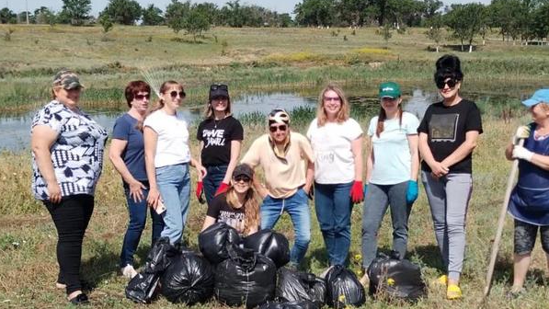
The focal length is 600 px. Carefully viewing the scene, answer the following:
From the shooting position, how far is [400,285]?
4.41 meters

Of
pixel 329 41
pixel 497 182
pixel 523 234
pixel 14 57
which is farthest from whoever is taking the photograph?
pixel 329 41

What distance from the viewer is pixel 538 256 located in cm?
552

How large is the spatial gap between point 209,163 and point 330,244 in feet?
4.45

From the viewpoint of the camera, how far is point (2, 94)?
80.7ft

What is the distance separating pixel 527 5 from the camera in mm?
69223

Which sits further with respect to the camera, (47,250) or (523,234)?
(47,250)

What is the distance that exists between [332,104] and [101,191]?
15.6 ft

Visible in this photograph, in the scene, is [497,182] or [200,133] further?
[497,182]

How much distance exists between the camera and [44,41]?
47.0m

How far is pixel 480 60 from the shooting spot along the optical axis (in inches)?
1630

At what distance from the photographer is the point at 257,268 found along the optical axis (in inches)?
176

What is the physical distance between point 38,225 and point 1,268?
5.39 ft

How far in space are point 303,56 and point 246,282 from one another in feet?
136

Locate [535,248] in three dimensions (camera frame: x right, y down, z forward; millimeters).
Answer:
(2552, 921, 5744)

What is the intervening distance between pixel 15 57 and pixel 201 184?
3753cm

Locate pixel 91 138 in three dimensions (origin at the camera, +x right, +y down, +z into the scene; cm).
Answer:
(-139, -12, 457)

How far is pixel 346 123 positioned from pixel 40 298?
2828 millimetres

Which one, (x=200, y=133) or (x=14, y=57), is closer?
(x=200, y=133)

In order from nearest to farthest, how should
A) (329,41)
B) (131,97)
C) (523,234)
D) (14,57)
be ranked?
(523,234) → (131,97) → (14,57) → (329,41)

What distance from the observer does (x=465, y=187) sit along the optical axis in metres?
4.55

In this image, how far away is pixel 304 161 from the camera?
520 cm

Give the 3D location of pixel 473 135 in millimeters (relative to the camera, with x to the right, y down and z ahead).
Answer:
(1495, -142, 4440)
